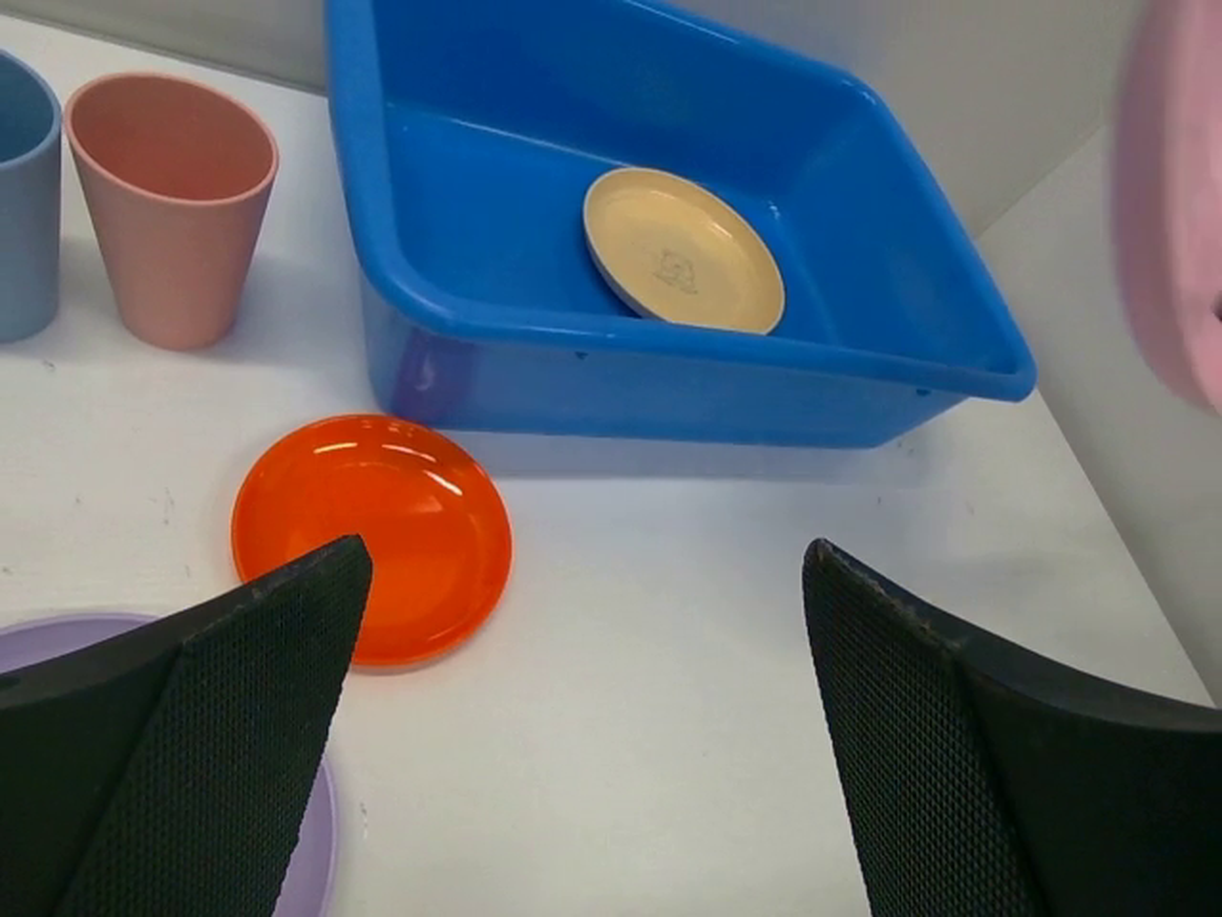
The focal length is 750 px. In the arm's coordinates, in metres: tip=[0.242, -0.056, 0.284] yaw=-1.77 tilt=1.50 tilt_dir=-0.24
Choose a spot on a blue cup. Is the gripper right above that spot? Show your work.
Blue cup: pixel (27, 319)
Spot straight below the gripper: (345, 800)
Error right in the picture ≈ -0.206 m
Error up in the picture ≈ 0.208 m
Picture right, in the arm's axes = (cos(yaw), sin(yaw)) = (cos(-1.77), sin(-1.77)) = (-0.198, -0.980)
Picture up, in the arm's axes = (-sin(yaw), cos(yaw)) = (0.980, -0.198)
Move = error right * picture right + error up * picture up = -0.206 * (-0.198, -0.980) + 0.208 * (0.980, -0.198) = (0.245, 0.161) m
Goal = tip + move = (0.242, -0.056) + (0.245, 0.161) = (0.487, 0.105) m
Length of the move = sqrt(0.245^2 + 0.161^2) = 0.293 m
Lined up (within 0.02 m)? 0.293 >= 0.02, so no
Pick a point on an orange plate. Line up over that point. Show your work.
Orange plate: pixel (384, 478)
Spot straight below the gripper: (345, 800)
Error right in the picture ≈ -0.013 m (measured parallel to the ground, though from here the point appears right of the landing spot)
Error up in the picture ≈ 0.173 m
Picture right, in the arm's axes = (cos(yaw), sin(yaw)) = (cos(-1.77), sin(-1.77)) = (-0.198, -0.980)
Picture up, in the arm's axes = (-sin(yaw), cos(yaw)) = (0.980, -0.198)
Move = error right * picture right + error up * picture up = -0.013 * (-0.198, -0.980) + 0.173 * (0.980, -0.198) = (0.172, -0.022) m
Goal = tip + move = (0.242, -0.056) + (0.172, -0.022) = (0.414, -0.078) m
Length of the move = sqrt(0.172^2 + (-0.022)^2) = 0.173 m
Already lined up (within 0.02 m)? 0.173 >= 0.02, so no
